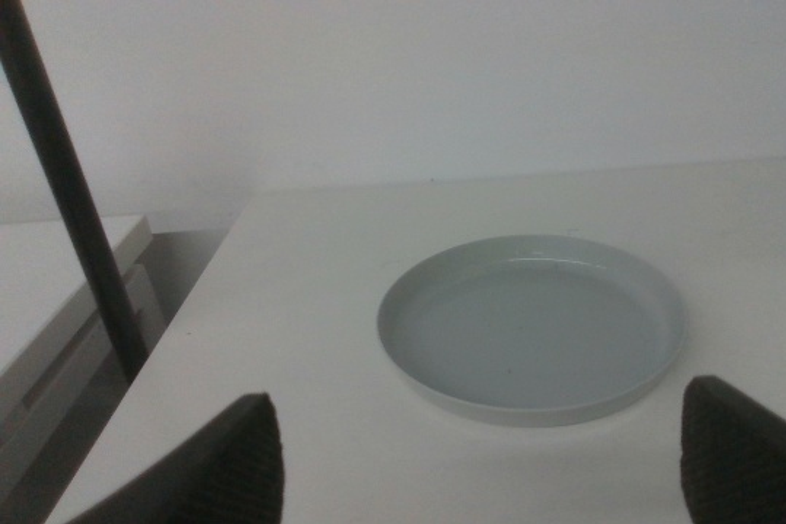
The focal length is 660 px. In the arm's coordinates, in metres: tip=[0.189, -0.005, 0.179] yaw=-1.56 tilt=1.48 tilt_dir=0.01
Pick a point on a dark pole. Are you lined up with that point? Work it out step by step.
Dark pole: at (24, 67)
Where the gripper would land if lowered straight down: below the image
Gap right in the image ~ -0.243 m
Gap up in the image ~ 0.286 m
Image right, in the arm's axes = (cos(yaw), sin(yaw)) = (cos(-1.56), sin(-1.56)) = (0.011, -1.000)
Image up, in the arm's axes = (-sin(yaw), cos(yaw)) = (1.000, 0.011)
Move = gap right * image right + gap up * image up = -0.243 * (0.011, -1.000) + 0.286 * (1.000, 0.011) = (0.283, 0.246) m
Goal = tip + move = (0.189, -0.005) + (0.283, 0.246) = (0.472, 0.241) m
Length of the move = sqrt(0.283**2 + 0.246**2) = 0.375 m
Lined up (within 0.02 m)? 0.375 >= 0.02, so no
